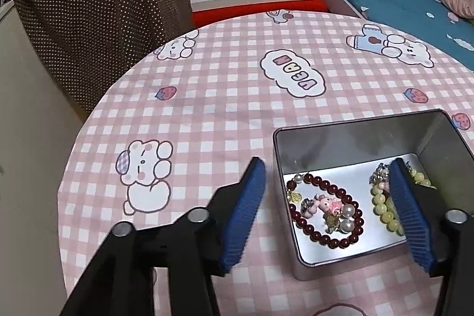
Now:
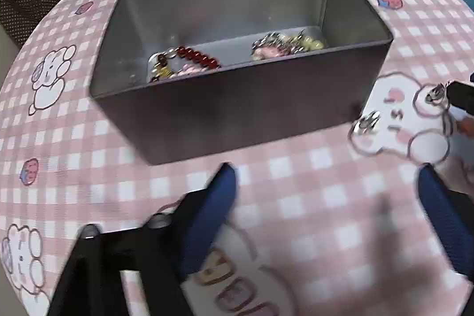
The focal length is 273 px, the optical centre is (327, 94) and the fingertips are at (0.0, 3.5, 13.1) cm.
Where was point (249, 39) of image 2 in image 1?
[364, 169]
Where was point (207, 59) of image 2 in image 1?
[337, 190]
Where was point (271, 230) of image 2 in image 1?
out of view
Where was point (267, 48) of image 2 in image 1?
[384, 183]
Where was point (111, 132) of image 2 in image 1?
[251, 252]
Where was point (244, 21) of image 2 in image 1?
[359, 152]
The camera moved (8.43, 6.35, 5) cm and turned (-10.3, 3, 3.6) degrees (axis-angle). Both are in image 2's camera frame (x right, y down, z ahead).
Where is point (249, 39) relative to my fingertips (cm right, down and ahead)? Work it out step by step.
In image 1: (364, 169)
Lens distortion: small
Corrected for the turn = (364, 169) rotated by (10.3, -3, -3.6) degrees = (352, 116)
Parallax in x = 352 − 249 = 103 px
Pixels from centre = 352 − 327 = 25 px
Depth = (focal length × move right − pixels from centre × move ahead) ÷ parallax = (273 × 8.43 − 25 × 5) ÷ 103 = (2301.39 − 125) ÷ 103 = 2176.39 ÷ 103 = 21.1 cm
Right of the camera ≈ -6.3 cm
Down from the camera ≈ -4.4 cm
Offset = (right, down, depth) − fingertips = (-6.3, -4.4, 21.1) − (0.0, 3.5, 13.1) = (-6.3, -7.9, 8.0) cm
Is that point where the fingertips would close? no
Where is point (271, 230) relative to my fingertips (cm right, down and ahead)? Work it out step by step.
In image 1: out of view, so can't triangulate
Depth by eye ≈ 12.6 cm
Right of the camera ≈ -2.9 cm
Down from the camera ≈ 7.0 cm
Offset = (right, down, depth) − fingertips = (-2.9, 7.0, 12.6) − (0.0, 3.5, 13.1) = (-2.9, 3.5, -0.5) cm
Is that point where the fingertips would close? no
